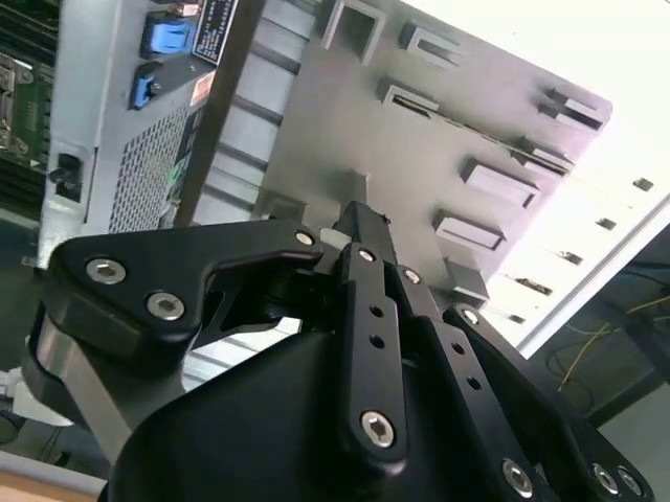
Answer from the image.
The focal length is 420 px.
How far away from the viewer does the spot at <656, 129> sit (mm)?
305 mm
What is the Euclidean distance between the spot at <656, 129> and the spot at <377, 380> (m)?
0.346 m
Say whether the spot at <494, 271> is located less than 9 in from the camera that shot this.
no
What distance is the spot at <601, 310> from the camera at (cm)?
142.3 cm
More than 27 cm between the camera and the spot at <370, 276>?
no
